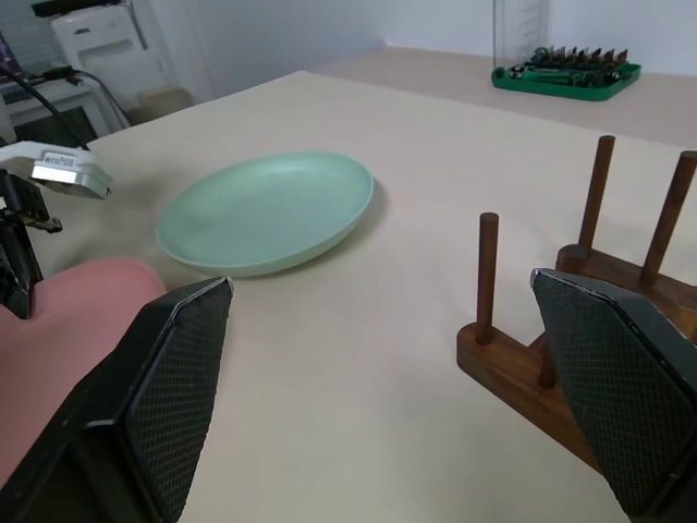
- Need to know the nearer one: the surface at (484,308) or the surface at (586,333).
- The surface at (586,333)
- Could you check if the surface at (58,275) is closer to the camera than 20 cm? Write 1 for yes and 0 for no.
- 0
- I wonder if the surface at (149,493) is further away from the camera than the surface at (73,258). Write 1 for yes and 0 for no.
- 0
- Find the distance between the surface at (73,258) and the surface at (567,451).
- 42 cm
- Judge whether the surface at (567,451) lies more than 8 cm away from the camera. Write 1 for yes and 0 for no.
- 1
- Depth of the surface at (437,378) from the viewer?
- 24 cm
